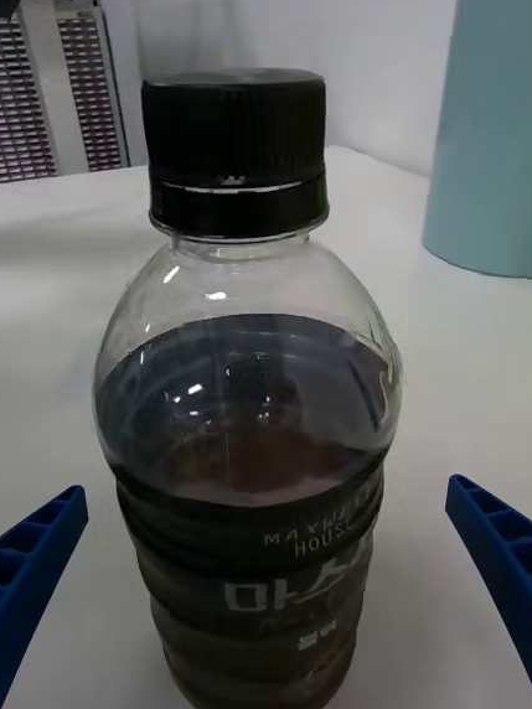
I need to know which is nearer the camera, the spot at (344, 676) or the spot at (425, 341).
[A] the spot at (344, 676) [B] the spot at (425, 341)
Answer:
A
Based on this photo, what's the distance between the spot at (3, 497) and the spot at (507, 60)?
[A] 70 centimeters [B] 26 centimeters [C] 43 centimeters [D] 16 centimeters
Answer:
C
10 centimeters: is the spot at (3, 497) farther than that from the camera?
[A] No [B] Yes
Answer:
B
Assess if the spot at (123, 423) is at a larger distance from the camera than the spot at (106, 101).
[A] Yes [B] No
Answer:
B
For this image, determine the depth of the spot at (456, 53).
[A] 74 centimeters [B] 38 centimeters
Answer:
B
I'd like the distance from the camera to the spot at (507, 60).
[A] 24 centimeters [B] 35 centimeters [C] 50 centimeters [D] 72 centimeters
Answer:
B
